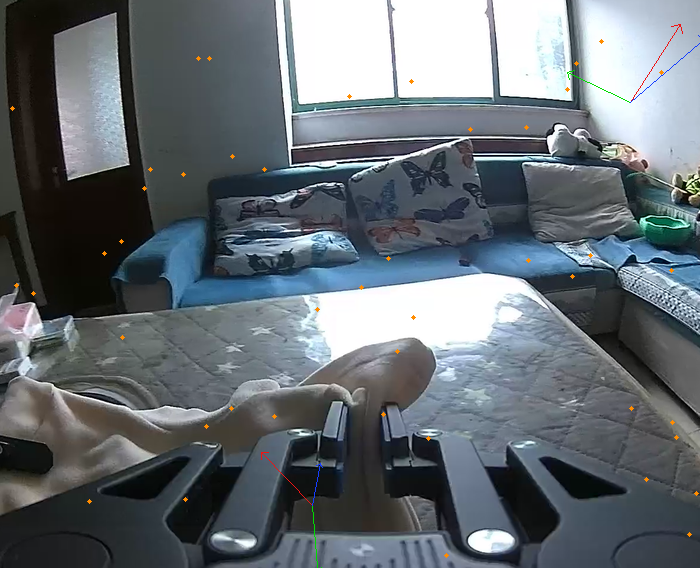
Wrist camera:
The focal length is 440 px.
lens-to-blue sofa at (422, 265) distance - 1.69 m
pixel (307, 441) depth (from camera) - 0.10 m
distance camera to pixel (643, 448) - 0.28 m
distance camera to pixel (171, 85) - 1.93 m
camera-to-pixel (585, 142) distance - 2.06 m
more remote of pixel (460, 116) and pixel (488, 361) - Pixel (460, 116)
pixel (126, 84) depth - 1.94 m
